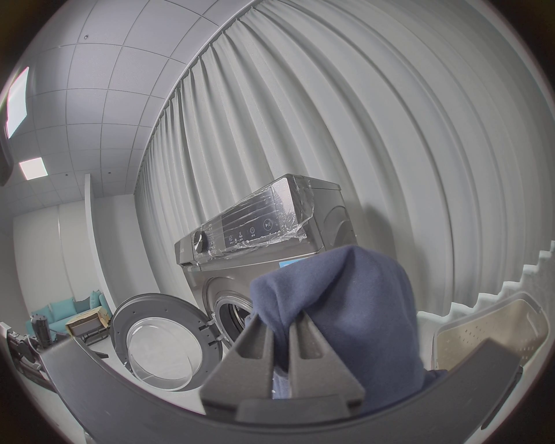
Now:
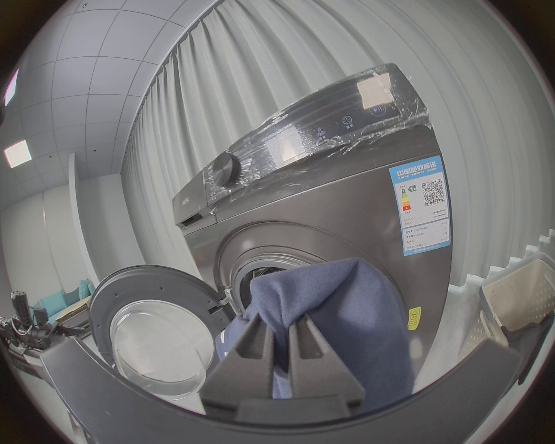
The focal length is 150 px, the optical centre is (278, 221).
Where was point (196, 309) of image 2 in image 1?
[190, 327]
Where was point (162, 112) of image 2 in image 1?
[169, 147]
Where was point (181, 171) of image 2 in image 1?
[187, 204]
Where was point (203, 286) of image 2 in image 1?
[195, 310]
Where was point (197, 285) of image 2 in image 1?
[191, 309]
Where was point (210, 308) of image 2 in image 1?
[200, 327]
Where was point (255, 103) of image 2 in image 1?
[244, 149]
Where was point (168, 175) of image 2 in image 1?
[176, 205]
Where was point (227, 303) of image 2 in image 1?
[213, 324]
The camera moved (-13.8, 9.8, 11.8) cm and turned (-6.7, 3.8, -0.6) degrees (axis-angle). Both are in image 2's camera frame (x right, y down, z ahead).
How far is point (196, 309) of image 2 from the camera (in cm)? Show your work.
Same point in image 1: (190, 327)
Lens distortion: too large to triangulate
Estimated depth: about 32.8 cm
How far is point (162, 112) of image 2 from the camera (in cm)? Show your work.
Same point in image 1: (169, 147)
Lens distortion: too large to triangulate
Estimated depth: about 113.4 cm
